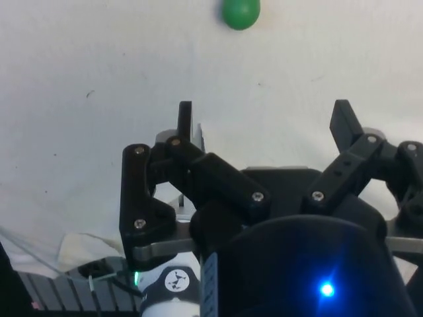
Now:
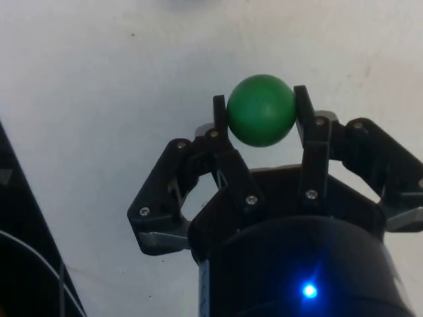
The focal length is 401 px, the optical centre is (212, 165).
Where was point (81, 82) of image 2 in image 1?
out of view
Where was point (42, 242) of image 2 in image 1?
out of view
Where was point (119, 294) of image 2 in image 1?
[16, 191]
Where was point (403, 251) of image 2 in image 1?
[267, 142]
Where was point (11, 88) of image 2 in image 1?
out of view
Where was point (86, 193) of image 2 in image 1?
out of view
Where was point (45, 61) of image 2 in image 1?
out of view
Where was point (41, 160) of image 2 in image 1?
out of view
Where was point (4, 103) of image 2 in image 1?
out of view
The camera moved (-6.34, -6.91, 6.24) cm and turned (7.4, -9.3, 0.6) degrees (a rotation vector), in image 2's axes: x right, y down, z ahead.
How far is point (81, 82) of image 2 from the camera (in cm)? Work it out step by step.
Match in image 1: out of view, so can't triangulate
Depth by eye: about 43.3 cm
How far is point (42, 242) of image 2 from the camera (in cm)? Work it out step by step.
Match in image 1: out of view, so can't triangulate
Depth by eye: about 58.8 cm
